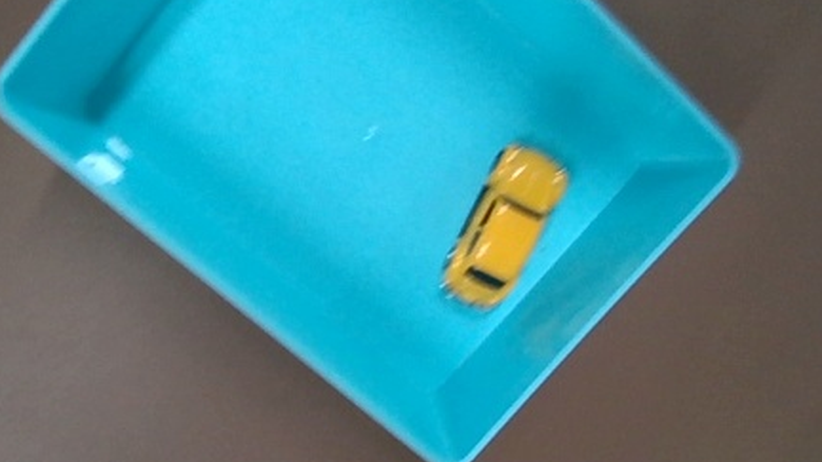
1. In the real world, how wide is the yellow beetle car (inches)?
Something like 2 inches.
2. how long is the yellow beetle car actually, not in the image
Report lengths in inches.
It's about 4 inches long.
